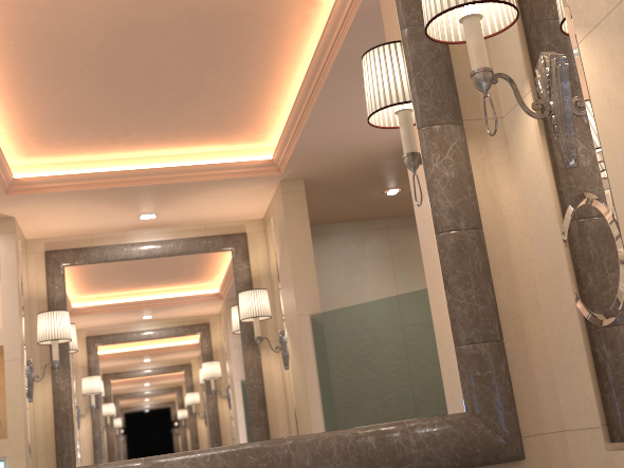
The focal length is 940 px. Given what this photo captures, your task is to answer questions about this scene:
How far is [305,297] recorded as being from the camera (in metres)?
1.76

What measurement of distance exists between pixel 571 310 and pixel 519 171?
32 centimetres

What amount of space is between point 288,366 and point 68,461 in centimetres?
41

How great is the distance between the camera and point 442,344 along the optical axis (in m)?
1.78

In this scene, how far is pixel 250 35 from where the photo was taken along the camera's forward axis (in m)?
1.87

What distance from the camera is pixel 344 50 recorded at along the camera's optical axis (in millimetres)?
1896

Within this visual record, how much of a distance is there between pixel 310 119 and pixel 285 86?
9cm

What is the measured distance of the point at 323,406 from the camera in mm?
1720

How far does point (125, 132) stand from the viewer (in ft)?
5.84

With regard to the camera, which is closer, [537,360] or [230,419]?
[230,419]

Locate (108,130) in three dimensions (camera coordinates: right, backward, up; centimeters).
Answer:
(-38, -177, 20)

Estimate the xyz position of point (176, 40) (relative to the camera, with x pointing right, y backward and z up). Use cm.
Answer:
(-27, -184, 38)

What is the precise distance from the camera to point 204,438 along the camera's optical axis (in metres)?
1.67

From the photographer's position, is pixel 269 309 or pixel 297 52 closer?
pixel 269 309

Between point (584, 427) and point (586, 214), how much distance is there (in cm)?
40

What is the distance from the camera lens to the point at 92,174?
1750mm

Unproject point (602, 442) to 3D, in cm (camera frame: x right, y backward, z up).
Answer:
(51, -166, -37)

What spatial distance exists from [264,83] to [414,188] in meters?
0.36

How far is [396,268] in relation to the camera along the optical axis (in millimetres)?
1804

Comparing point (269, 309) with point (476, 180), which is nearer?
point (269, 309)

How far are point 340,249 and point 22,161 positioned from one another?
24.0 inches
